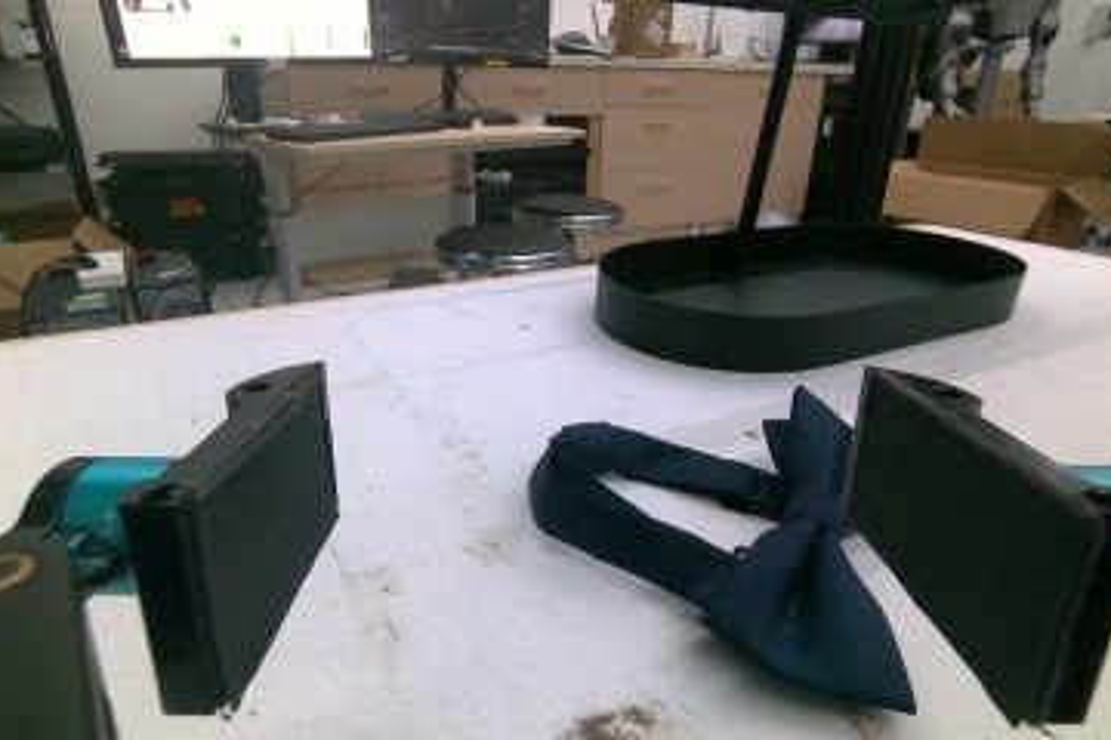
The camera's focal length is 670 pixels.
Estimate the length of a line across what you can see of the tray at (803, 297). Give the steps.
True size ≈ 25.8 cm
Edge pixels: (596, 318), (1023, 274)
Size in pixels = √((1023 - 596)² + (318 - 274)²) = 429 px
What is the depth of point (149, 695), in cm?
16.0
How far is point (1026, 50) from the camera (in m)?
2.81
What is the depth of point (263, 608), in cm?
7.8
